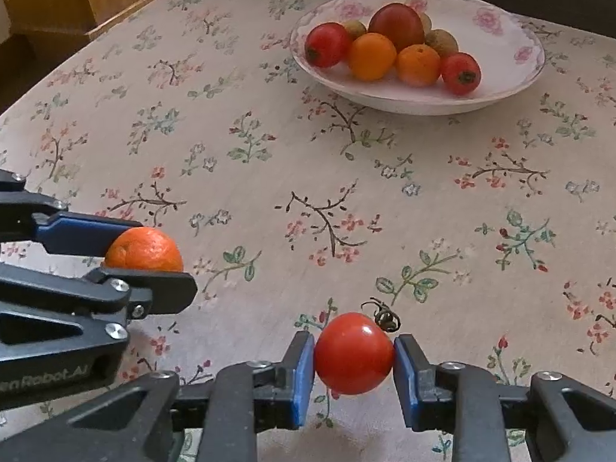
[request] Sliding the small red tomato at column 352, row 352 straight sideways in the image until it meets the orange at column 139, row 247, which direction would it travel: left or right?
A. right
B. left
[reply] B. left
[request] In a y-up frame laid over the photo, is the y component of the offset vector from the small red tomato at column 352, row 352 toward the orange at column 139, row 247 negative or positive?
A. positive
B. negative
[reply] A. positive
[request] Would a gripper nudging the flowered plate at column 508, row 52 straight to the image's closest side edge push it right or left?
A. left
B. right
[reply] B. right
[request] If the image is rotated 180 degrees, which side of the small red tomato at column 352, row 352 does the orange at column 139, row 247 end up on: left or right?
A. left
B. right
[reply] B. right
